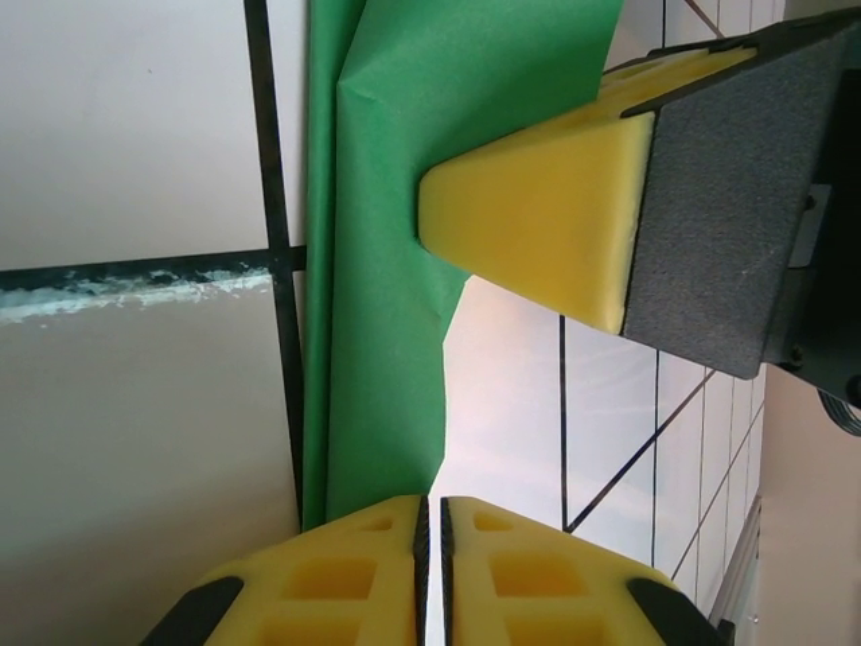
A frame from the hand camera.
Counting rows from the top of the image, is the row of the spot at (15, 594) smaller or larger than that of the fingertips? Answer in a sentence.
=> The row number is larger for the spot at (15, 594).
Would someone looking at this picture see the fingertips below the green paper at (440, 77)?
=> Yes.
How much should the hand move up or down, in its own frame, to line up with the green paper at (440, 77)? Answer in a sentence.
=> For the arm to point straight at the green paper at (440, 77), its up/down shift in the end effector's frame is 2.8 inches up.
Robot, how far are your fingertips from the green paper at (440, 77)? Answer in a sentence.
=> The Euclidean distance from the gripper fingertips to the green paper is 3.0 inches.
